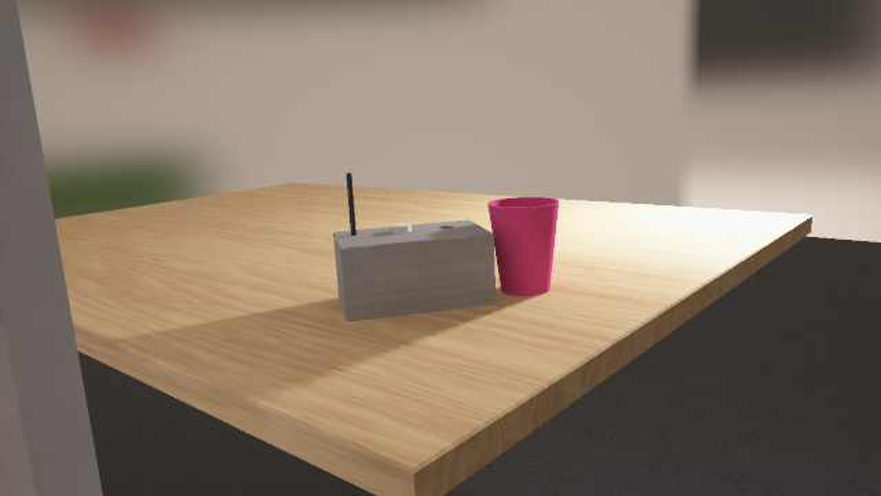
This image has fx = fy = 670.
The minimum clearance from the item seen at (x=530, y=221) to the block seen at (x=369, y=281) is 11 mm.
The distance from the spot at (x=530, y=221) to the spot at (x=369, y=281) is 173 mm.
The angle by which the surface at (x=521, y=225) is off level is 83 degrees.
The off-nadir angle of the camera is 78 degrees.
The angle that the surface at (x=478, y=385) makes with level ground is 0 degrees.
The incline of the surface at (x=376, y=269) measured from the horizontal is 90 degrees.
